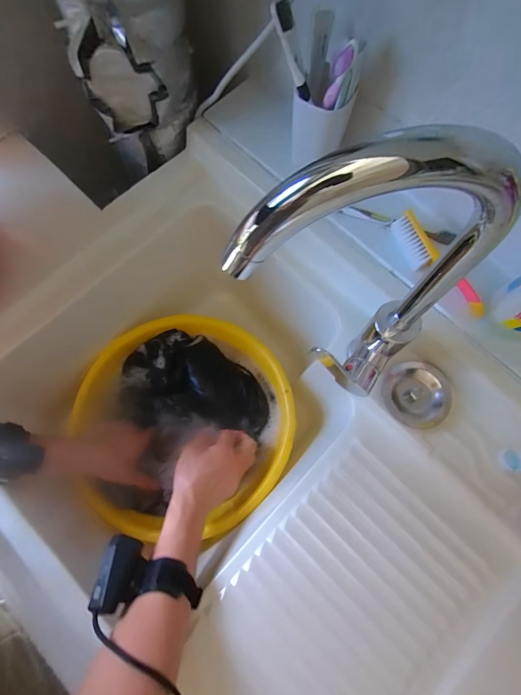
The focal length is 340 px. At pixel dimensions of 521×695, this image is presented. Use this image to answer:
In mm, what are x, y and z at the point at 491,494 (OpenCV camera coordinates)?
(281, 182, 405)

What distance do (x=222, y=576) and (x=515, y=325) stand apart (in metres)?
0.431

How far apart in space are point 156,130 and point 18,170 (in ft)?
0.705

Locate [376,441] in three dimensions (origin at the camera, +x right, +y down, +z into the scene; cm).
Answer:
(14.8, 12.4, 42.9)

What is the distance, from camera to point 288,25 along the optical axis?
0.347 meters

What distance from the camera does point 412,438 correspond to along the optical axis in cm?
42.4

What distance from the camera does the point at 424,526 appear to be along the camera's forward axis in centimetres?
40.0

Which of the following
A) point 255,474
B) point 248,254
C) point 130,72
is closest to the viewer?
point 248,254

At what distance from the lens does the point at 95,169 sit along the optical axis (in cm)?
72.8

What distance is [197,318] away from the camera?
572mm

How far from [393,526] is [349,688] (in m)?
0.178

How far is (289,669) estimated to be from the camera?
35.0 centimetres

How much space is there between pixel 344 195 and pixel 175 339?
1.518ft

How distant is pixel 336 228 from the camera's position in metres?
0.465

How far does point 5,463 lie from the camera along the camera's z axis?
32.4 cm

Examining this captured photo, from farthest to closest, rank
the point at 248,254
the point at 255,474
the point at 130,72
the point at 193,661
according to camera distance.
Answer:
1. the point at 255,474
2. the point at 130,72
3. the point at 193,661
4. the point at 248,254

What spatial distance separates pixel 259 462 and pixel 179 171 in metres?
0.464

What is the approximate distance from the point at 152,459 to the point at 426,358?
41.8cm

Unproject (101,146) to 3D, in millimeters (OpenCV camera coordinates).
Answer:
(-311, -383, 688)

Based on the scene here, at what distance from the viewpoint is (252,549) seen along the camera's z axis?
14.78 inches

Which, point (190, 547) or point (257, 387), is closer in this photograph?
point (190, 547)

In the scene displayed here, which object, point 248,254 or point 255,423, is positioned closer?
point 248,254

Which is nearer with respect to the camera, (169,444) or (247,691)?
(247,691)
